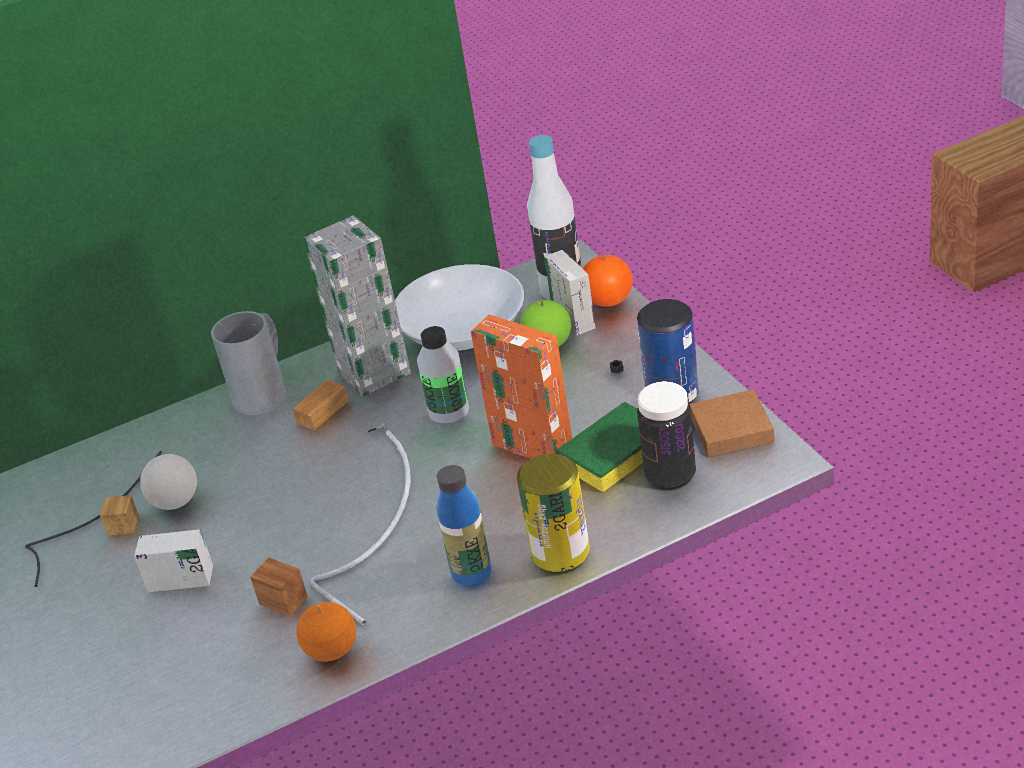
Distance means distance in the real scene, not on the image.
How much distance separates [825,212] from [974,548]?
3.453 feet

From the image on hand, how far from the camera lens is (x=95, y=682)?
175.9cm

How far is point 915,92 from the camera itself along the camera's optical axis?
384.2 centimetres

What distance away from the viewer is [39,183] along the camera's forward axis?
7.499 ft

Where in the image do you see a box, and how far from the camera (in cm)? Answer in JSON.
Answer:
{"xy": [570, 290], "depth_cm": 208.8}

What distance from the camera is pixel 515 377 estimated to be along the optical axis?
6.153 ft

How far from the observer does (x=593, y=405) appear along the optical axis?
2014 millimetres

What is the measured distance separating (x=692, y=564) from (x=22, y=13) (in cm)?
135.7

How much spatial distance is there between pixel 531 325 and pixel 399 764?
78.5 centimetres

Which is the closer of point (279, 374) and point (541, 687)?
point (279, 374)

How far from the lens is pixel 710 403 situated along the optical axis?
1.95 m

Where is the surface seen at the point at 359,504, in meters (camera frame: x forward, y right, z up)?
(1.929, -0.180, -0.142)

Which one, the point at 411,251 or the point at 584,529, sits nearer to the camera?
the point at 584,529

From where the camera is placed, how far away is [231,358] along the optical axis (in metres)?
2.04

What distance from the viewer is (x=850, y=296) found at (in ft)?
10.65

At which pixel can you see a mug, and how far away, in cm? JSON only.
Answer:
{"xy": [250, 361], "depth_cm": 204.4}

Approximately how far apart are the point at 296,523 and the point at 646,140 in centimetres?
213.6

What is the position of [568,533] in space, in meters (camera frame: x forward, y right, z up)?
(1.757, 0.061, -0.161)

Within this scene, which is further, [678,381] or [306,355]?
[306,355]
